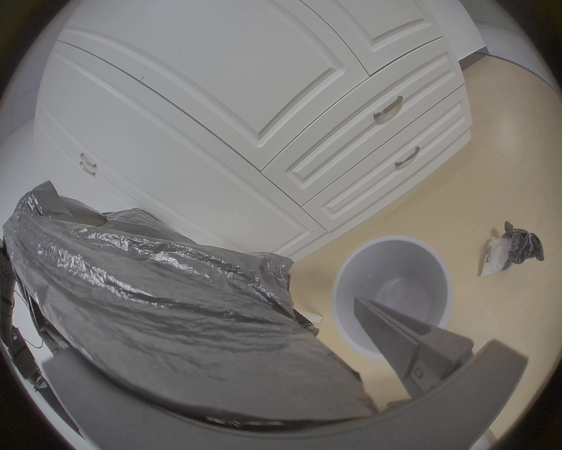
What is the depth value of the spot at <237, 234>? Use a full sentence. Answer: The spot at <237, 234> appears at a camera distance of 0.604 m.
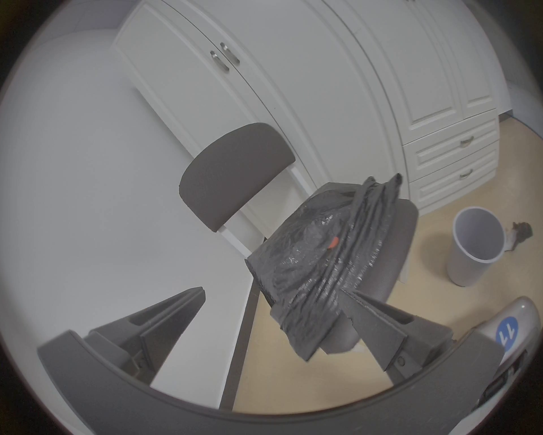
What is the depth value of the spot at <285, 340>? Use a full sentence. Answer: The spot at <285, 340> appears at a camera distance of 0.600 m.
